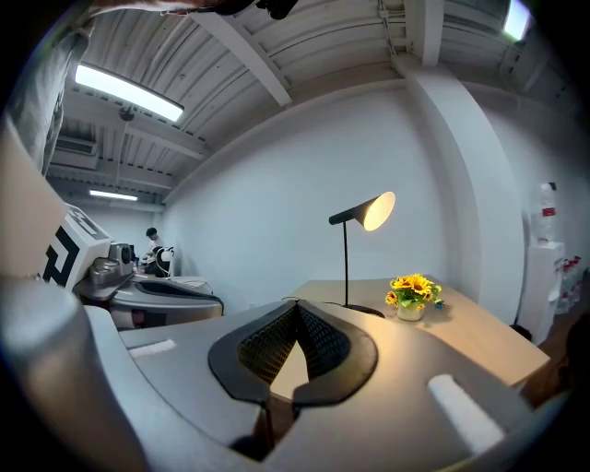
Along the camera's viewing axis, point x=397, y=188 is 35.9in out.
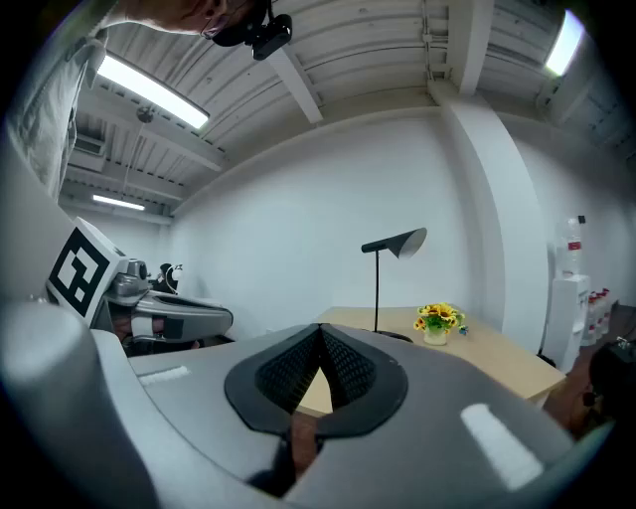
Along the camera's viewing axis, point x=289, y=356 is 2.6in out.
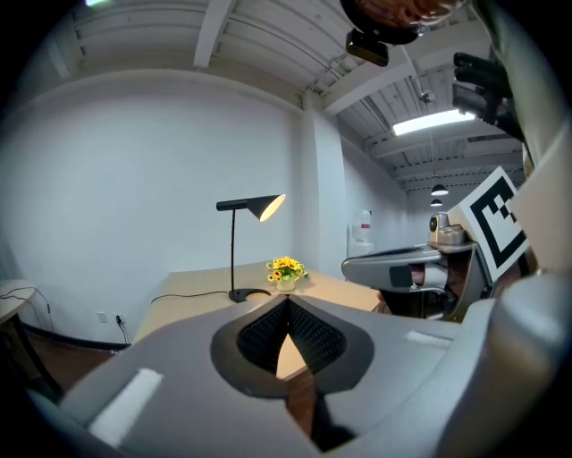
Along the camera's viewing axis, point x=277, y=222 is 52.2in out.
